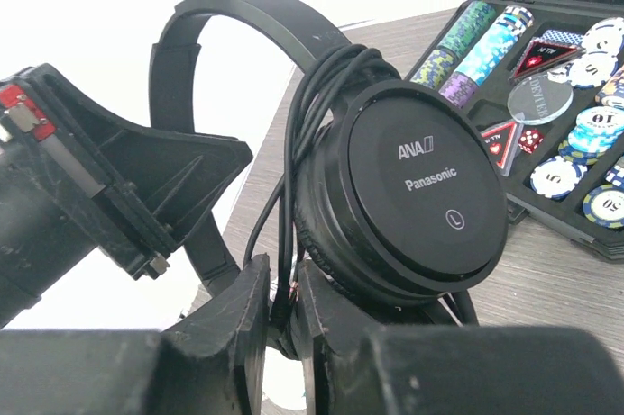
forward distance from fingertips along the gripper's axis to the black case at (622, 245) - 0.11 meters
gripper lateral delta to the black case - 0.28 meters to the right
